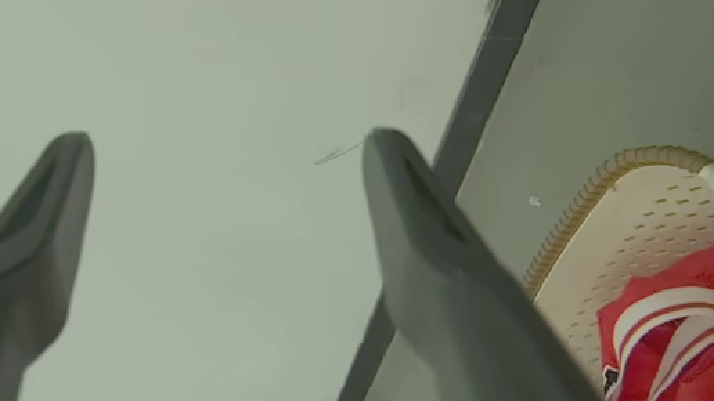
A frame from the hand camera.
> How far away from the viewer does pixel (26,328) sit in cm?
7.6
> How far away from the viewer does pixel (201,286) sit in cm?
75.9
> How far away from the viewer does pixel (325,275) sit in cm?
82.9
